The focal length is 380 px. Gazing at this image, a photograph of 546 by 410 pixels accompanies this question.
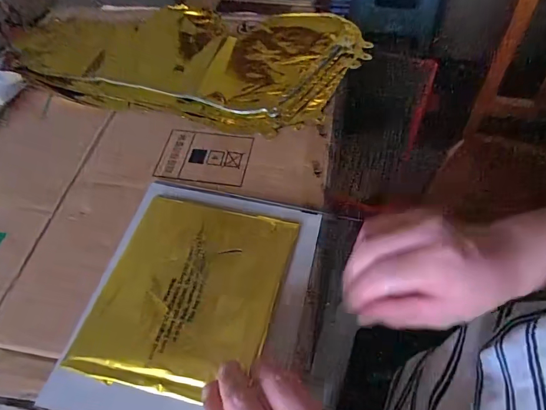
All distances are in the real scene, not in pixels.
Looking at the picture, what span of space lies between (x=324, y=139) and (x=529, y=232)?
0.666 ft

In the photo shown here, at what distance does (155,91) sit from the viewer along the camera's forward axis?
0.437 meters

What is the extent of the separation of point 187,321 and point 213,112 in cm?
23.4

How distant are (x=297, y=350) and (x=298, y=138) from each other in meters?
0.216

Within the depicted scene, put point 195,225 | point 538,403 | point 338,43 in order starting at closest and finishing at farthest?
point 538,403, point 195,225, point 338,43

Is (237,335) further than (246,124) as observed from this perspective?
No

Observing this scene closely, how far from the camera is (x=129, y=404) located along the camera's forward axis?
258 mm

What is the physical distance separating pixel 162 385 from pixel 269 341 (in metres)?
0.079

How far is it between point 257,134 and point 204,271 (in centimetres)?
16.8

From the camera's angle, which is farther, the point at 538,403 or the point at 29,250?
the point at 29,250

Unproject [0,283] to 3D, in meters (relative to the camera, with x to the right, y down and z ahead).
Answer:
(-0.228, 0.065, 0.317)

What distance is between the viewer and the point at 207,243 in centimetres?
31.5

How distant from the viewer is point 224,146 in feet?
1.281

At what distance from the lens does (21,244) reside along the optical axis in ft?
1.103

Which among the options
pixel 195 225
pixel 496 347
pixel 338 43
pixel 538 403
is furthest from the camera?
pixel 338 43

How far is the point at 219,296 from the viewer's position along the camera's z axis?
292 mm

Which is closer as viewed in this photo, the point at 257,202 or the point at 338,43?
the point at 257,202

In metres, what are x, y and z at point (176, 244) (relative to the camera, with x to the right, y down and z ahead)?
(-0.081, 0.033, 0.318)

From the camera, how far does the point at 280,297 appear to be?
0.975ft

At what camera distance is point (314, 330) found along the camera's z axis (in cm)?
28.3

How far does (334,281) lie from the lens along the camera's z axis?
304 mm

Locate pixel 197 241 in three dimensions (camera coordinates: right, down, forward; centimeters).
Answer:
(-6.4, 3.1, 31.7)

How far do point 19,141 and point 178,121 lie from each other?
165mm
